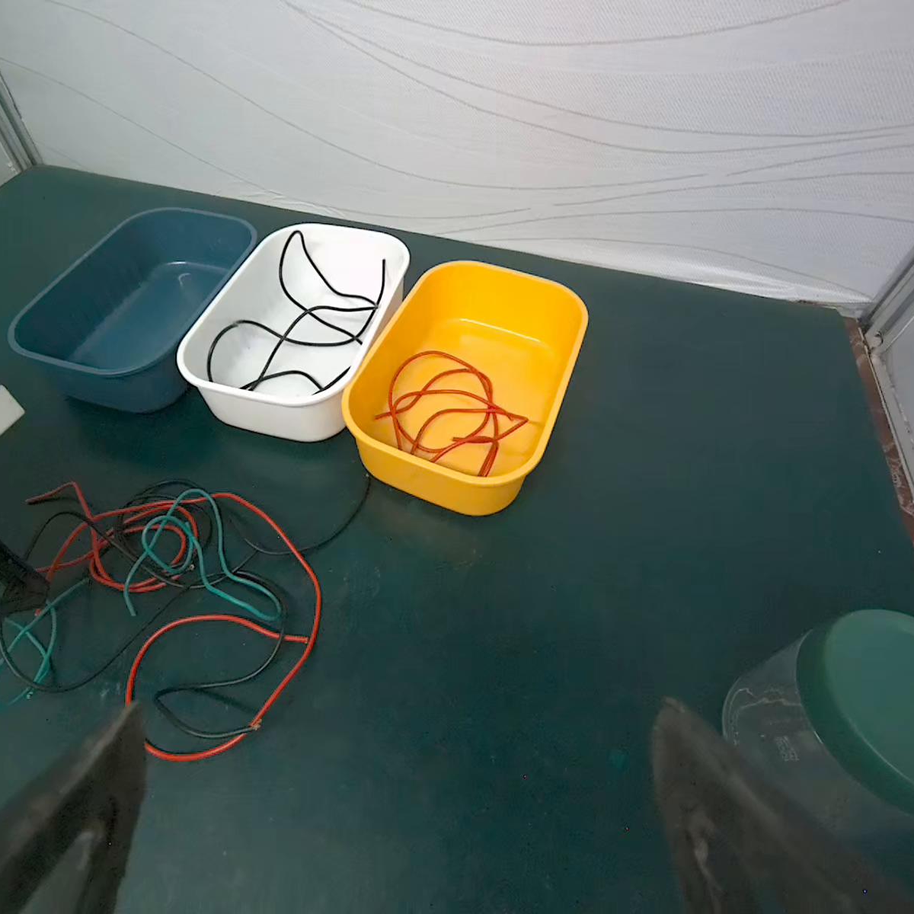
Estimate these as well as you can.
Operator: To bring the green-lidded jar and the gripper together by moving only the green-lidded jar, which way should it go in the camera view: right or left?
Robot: Left.
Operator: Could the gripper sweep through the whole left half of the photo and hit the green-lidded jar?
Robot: No.
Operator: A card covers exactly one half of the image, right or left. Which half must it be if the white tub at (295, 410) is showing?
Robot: Right.
